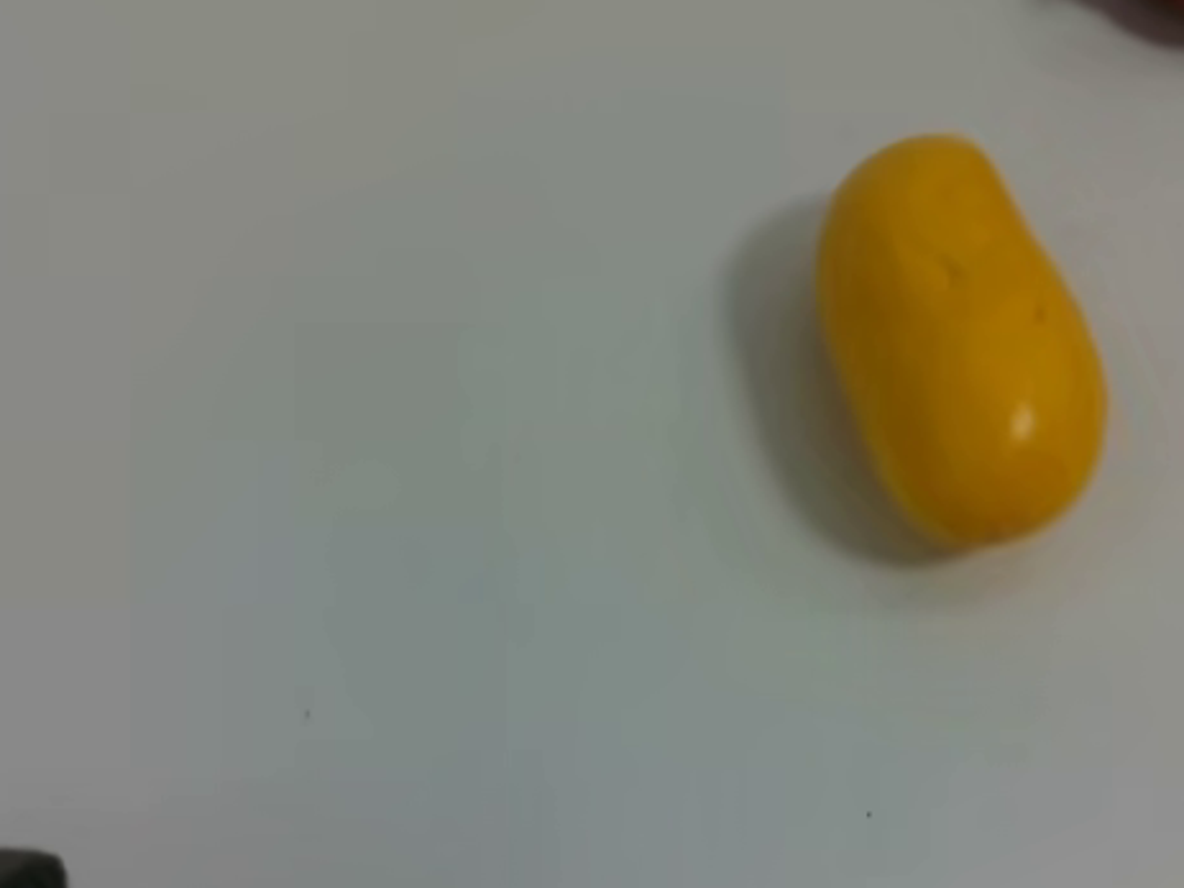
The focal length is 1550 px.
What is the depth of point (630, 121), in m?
0.463
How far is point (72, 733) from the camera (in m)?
0.363
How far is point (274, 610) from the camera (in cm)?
38.1
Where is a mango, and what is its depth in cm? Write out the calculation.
Position in the image: (970, 372)
Edge pixels: (880, 154), (1034, 530)
Size in the image = √((1034 − 880)² + (530 − 154)²) = 406 px
Physical size ≈ 10.2 cm
Depth = focal length × physical size ÷ size in the image = 1550 × 10.2 ÷ 406 = 38.9 cm
